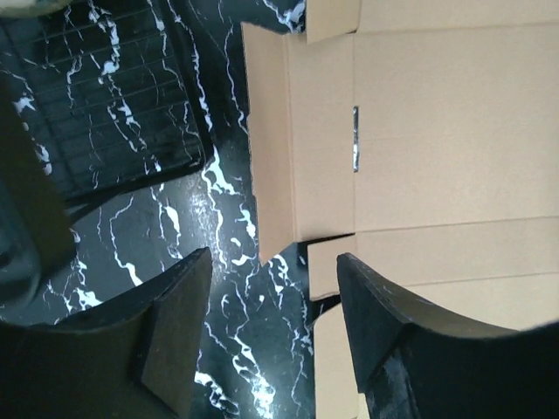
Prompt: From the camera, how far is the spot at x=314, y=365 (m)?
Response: 0.381 metres

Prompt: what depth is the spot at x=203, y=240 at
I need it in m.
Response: 0.334 metres

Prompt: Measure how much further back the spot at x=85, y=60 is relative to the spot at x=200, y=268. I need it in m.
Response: 0.159 metres

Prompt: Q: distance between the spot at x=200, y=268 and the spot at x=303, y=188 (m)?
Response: 0.211 metres

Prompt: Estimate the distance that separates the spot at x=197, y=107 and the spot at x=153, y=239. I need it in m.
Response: 0.133 metres

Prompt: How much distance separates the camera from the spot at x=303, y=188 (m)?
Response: 0.323 metres

